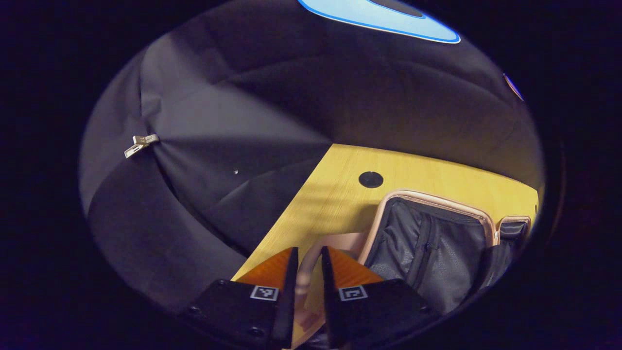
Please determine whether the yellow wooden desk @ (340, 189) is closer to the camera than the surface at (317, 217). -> no
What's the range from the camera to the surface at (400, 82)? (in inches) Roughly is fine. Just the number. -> 8
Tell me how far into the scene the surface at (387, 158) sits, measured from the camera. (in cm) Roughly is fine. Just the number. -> 33
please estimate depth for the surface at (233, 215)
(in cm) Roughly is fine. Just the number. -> 41
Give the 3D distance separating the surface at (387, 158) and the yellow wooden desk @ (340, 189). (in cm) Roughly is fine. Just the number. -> 15
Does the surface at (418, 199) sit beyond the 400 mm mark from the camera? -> no
